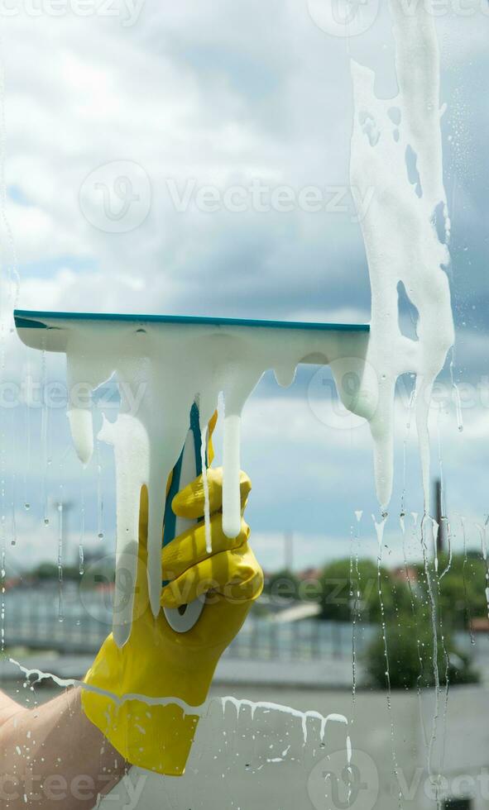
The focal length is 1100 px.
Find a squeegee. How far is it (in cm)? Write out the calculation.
Pixel: (175, 409)
Edges: (116, 640), (225, 320)
Size in pixels = sqrt((225 - 116)^2 + (640 - 320)^2) = 338 px
Physical size ≈ 23.1 cm
Distance = focal length * physical size / size in pixels = 1100 * 23.1 / 338 = 75.2 cm
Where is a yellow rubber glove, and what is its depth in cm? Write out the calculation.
Pixel: (169, 647)
Edges: (129, 761), (243, 474)
Size in pixels = sqrt((243 - 129)^2 + (761 - 474)^2) = 309 px
Physical size ≈ 21.1 cm
Distance = focal length * physical size / size in pixels = 1100 * 21.1 / 309 = 75.1 cm
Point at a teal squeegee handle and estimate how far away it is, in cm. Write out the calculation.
Pixel: (181, 524)
Edges: (179, 631), (194, 403)
Size in pixels = sqrt((194 - 179)^2 + (631 - 403)^2) = 228 px
Physical size ≈ 15.8 cm
Distance = focal length * physical size / size in pixels = 1100 * 15.8 / 228 = 76.2 cm
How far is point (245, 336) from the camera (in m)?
0.75
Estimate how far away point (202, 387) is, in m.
0.76
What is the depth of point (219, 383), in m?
0.76
